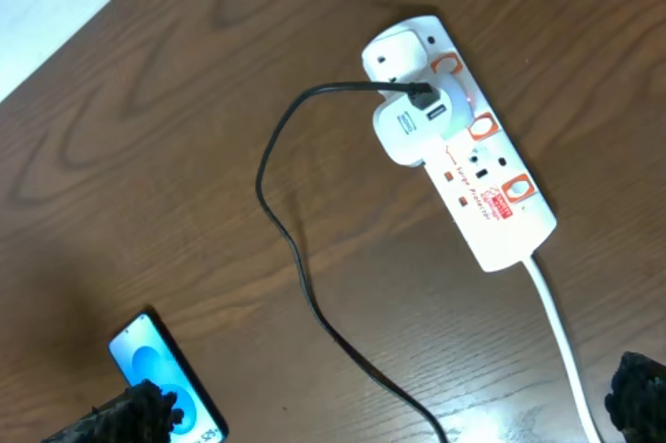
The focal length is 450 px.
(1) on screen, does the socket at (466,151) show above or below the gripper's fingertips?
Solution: above
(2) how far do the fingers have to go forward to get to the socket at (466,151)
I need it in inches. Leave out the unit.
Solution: 10.4
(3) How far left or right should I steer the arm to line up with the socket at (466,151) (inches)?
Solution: 2.7 right
